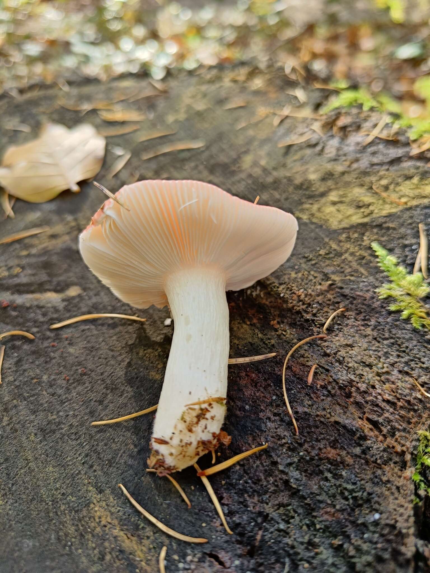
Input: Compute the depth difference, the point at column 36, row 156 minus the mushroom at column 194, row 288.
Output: around 4.1 cm
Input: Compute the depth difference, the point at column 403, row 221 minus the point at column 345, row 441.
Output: around 2.7 cm
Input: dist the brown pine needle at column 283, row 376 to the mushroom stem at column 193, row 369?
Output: around 2.3 cm
